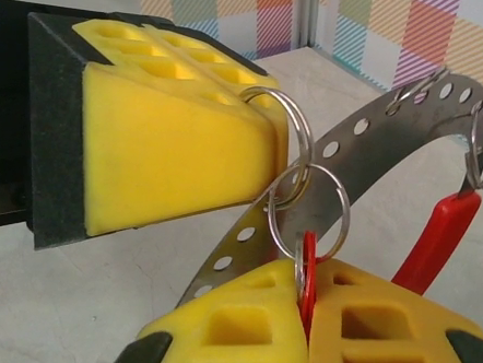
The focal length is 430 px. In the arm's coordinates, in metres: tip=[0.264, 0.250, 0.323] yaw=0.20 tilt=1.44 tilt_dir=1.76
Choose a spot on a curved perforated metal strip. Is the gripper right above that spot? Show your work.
Curved perforated metal strip: at (366, 155)
Where the gripper would land: below the image
Error right in the image ≈ 0.014 m
Error up in the image ≈ 0.029 m
Image right, in the arm's axes = (cos(yaw), sin(yaw)) = (cos(0.20), sin(0.20)) = (0.980, 0.199)
Image up, in the arm's axes = (-sin(yaw), cos(yaw)) = (-0.199, 0.980)
Move = error right * image right + error up * image up = 0.014 * (0.980, 0.199) + 0.029 * (-0.199, 0.980) = (0.008, 0.031) m
Goal = tip + move = (0.264, 0.250) + (0.008, 0.031) = (0.272, 0.281) m
Distance to move = sqrt(0.008^2 + 0.031^2) = 0.032 m
Lined up (within 0.02 m)? 0.032 >= 0.02, so no
